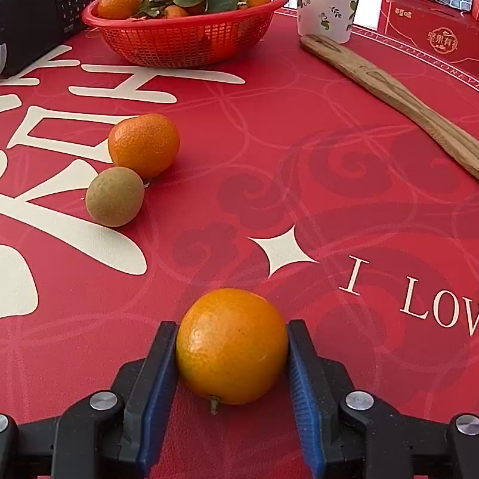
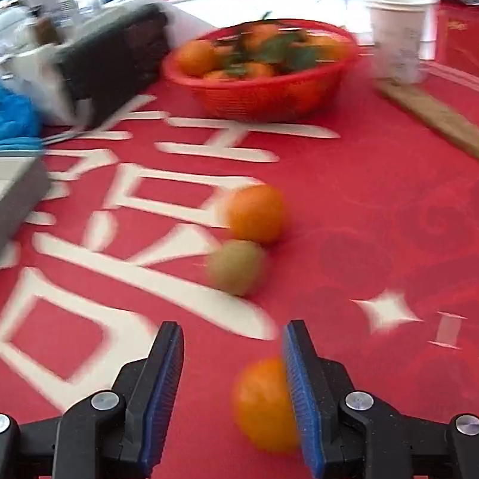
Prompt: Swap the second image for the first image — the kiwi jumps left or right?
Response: Left

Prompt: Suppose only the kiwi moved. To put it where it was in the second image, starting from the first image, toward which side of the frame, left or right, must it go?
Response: Right

